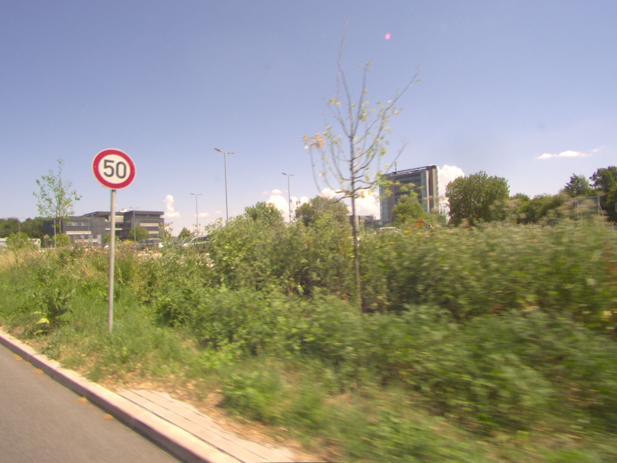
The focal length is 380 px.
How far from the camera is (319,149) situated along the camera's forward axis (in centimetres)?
585

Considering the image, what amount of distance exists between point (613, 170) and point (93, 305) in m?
83.9

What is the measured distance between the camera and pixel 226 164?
131 ft

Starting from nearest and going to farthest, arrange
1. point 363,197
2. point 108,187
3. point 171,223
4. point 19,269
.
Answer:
point 108,187 < point 363,197 < point 171,223 < point 19,269

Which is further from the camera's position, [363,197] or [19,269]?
[19,269]

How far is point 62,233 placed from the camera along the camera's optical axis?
1596cm

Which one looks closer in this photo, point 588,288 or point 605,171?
point 588,288

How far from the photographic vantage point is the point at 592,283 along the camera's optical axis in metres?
4.06

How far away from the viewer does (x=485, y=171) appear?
43514 mm

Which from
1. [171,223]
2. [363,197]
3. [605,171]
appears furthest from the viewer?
[605,171]

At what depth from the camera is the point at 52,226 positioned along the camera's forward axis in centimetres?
1551

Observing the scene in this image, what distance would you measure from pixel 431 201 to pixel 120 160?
4578 millimetres

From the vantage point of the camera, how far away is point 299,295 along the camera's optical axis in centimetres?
698

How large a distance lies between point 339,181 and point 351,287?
1914 mm

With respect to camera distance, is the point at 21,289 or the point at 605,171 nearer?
the point at 21,289

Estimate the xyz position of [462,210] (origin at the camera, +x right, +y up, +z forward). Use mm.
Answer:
(18567, 2423, 45929)

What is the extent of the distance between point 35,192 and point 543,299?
59.4 ft

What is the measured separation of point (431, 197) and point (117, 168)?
4.58m

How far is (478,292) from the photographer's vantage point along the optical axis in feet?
16.2

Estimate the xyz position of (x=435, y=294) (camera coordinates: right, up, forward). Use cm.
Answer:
(161, -76, 480)

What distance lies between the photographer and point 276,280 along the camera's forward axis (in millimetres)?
6979

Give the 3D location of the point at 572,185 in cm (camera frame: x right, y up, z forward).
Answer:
(5024, 834, 7332)

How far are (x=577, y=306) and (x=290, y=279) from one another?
4375 millimetres
